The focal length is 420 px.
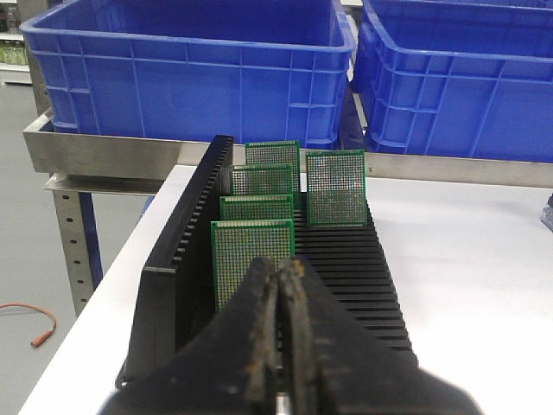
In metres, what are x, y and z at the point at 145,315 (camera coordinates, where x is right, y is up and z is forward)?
(-0.081, -0.078, 0.263)

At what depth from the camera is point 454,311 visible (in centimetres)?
37.1

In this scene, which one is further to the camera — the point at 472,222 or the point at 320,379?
the point at 472,222

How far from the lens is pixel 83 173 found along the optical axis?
0.629m

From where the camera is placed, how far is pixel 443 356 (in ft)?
1.066

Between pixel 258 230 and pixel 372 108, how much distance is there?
1.247ft

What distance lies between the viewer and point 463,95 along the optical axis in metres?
0.558

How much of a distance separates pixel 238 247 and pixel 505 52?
75.3cm

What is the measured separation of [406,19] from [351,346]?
0.827 metres

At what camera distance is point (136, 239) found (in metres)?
0.436

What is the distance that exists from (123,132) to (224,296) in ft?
1.235

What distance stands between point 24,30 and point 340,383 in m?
0.599

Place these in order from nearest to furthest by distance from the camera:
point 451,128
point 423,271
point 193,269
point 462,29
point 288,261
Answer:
1. point 288,261
2. point 193,269
3. point 423,271
4. point 451,128
5. point 462,29

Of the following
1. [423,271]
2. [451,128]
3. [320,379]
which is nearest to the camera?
[320,379]

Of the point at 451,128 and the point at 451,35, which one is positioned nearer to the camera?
the point at 451,128

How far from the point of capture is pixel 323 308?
0.090 meters

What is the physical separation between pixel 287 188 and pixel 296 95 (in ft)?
0.665

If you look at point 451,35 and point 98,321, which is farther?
point 451,35

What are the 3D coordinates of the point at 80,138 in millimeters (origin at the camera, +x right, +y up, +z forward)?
(-276, 70, 599)

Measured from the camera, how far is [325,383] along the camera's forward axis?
0.064 m

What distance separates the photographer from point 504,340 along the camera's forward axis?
343mm

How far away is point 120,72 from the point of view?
0.551 m

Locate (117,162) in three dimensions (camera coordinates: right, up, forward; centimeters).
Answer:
(-23.3, 3.8, 61.8)
